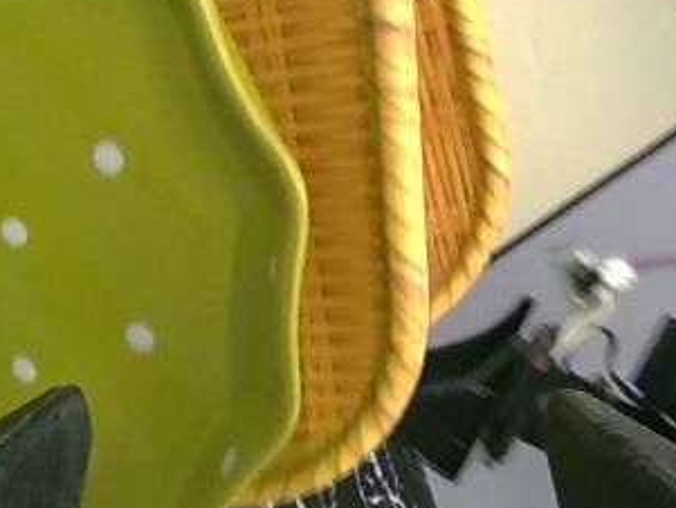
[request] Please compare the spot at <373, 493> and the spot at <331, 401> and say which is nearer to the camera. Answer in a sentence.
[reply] Of the spot at <373, 493> and the spot at <331, 401>, the lower depth value goes to the spot at <331, 401>.
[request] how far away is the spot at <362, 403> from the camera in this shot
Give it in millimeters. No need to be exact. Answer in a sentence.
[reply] The camera sees the spot at <362, 403> at a depth of 228 millimeters.
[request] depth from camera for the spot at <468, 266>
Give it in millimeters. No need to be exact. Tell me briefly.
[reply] The depth of the spot at <468, 266> is 284 millimeters.
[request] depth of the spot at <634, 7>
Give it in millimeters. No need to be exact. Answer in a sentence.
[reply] Judging by eye, the spot at <634, 7> is 294 millimeters from the camera.
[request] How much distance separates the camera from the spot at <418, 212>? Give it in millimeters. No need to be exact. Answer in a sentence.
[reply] The distance from the camera to the spot at <418, 212> is 215 millimeters.
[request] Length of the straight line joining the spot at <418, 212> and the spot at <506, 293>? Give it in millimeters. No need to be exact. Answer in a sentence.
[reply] Measured in 3D, the distance from the spot at <418, 212> to the spot at <506, 293> is 771 millimeters.
